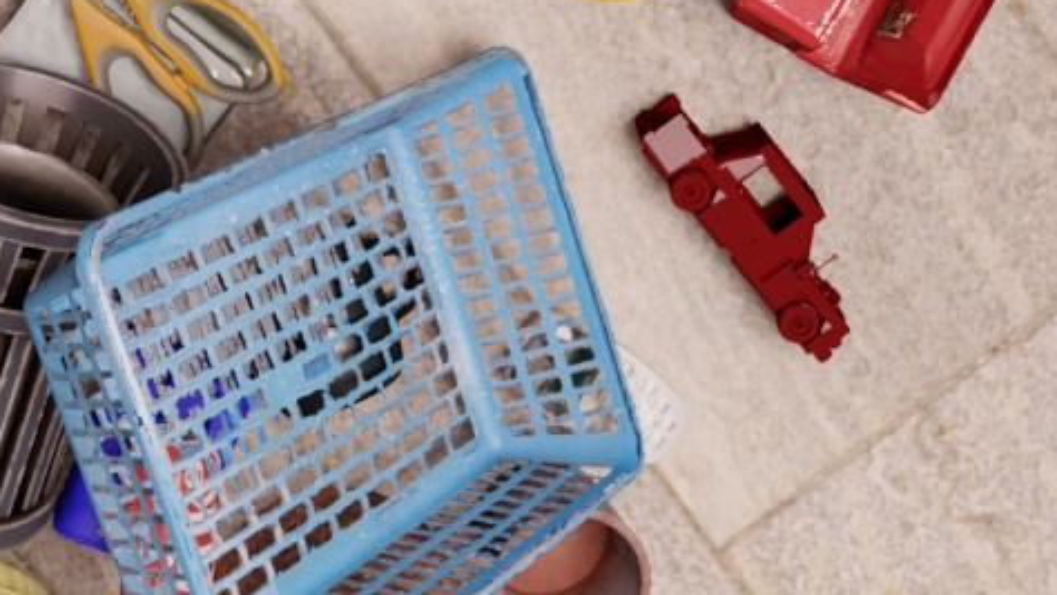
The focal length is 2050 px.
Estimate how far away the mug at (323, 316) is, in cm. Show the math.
Edge pixels: (346, 223), (346, 409)
Actual size parallel to the image plane: about 10.6 cm
Apparent size = 409 - 223 = 186 px
Depth = focal length * actual size / apparent size = 2050 * 10.6 / 186 = 116.8 cm
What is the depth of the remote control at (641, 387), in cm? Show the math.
Edge pixels: (533, 320), (662, 459)
Actual size parallel to the image plane: about 11.3 cm
Apparent size = sqrt((662 - 533)^2 + (459 - 320)^2) = 190 px
Depth = focal length * actual size / apparent size = 2050 * 11.3 / 190 = 121.9 cm
